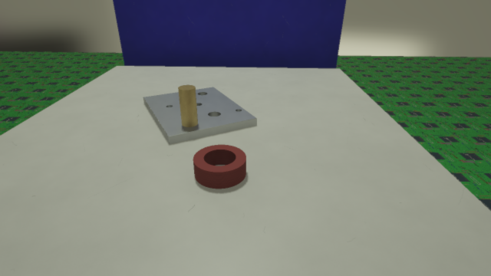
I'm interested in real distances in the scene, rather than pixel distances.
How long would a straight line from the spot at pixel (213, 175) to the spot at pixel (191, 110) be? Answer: 0.122 m
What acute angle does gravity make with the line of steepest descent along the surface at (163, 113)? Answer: 90°
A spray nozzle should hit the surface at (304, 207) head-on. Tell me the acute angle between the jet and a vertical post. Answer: 0°
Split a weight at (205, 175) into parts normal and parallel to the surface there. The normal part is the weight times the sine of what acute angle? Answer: 0°
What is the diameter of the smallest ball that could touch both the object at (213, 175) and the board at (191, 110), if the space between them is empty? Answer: 0.058 m
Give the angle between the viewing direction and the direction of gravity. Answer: 63°
